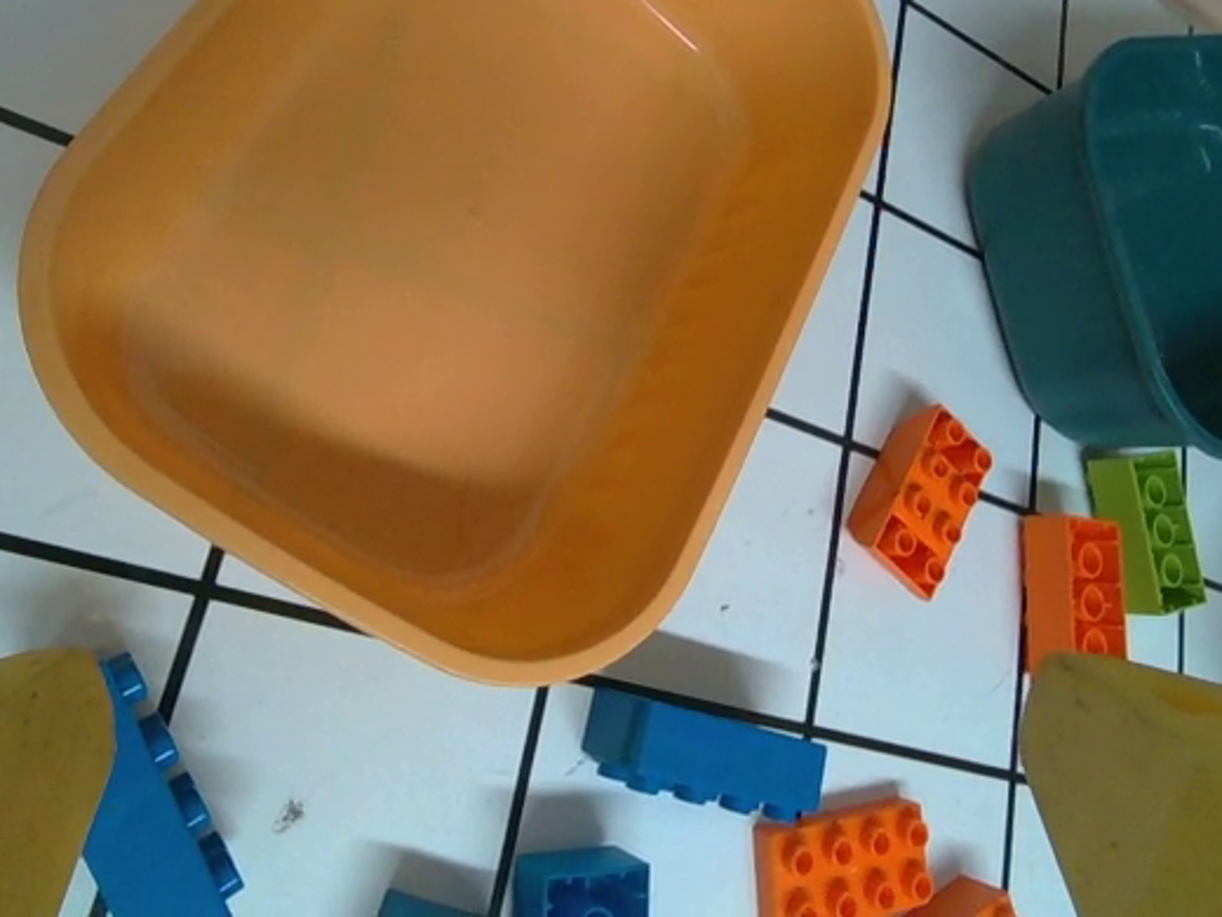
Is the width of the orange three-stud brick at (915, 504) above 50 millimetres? Nope
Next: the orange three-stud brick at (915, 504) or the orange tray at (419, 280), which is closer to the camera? The orange tray
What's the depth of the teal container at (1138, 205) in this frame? 44.1 centimetres
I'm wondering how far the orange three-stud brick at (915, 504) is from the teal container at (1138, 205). 23.5 centimetres
